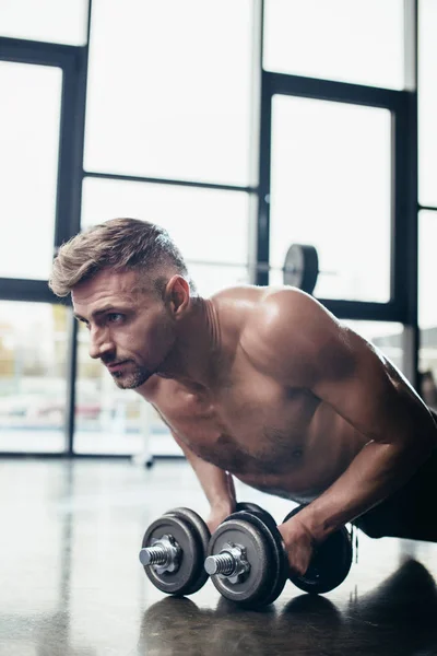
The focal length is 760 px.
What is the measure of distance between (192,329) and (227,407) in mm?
151

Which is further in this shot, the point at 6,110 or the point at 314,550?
the point at 6,110

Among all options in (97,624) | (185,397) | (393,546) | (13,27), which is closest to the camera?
(97,624)

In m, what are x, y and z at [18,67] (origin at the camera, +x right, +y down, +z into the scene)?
(-1.14, -1.49, 4.36)

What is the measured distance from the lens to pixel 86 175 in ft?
14.1

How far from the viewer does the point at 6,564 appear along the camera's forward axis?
152 centimetres

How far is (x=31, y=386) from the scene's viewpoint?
14.2ft

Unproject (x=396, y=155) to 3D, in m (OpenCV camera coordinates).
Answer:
(1.17, -1.13, 5.03)

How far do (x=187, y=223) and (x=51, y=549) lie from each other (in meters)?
2.99

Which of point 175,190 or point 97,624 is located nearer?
point 97,624

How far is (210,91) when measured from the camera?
4609 millimetres

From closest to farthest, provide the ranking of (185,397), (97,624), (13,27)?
(97,624), (185,397), (13,27)

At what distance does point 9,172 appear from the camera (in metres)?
4.29

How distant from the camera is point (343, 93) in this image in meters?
4.94

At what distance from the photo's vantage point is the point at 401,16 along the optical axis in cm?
512

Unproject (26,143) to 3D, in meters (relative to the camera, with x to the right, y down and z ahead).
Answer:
(-1.09, -1.05, 4.34)

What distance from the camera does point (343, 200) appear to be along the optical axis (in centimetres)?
488

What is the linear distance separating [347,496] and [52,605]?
50 cm

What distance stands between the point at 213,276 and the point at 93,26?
5.24 feet

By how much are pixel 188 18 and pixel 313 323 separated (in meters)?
3.97

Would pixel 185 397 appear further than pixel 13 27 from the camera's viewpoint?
No

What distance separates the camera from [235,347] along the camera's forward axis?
1235 millimetres

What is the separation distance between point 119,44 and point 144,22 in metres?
0.21
